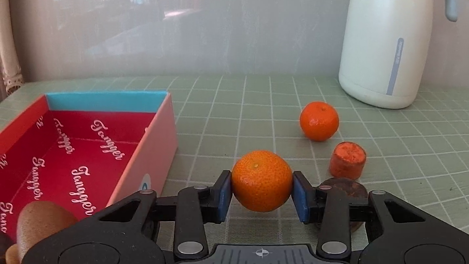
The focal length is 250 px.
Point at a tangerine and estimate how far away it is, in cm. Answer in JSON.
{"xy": [262, 180], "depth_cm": 12.2}
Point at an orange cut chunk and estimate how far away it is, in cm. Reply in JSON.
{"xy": [348, 164], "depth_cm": 19.1}
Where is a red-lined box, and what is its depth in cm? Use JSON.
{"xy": [154, 153], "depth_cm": 16.4}
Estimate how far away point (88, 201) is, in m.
0.16
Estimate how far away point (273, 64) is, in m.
0.42
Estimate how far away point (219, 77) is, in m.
0.38
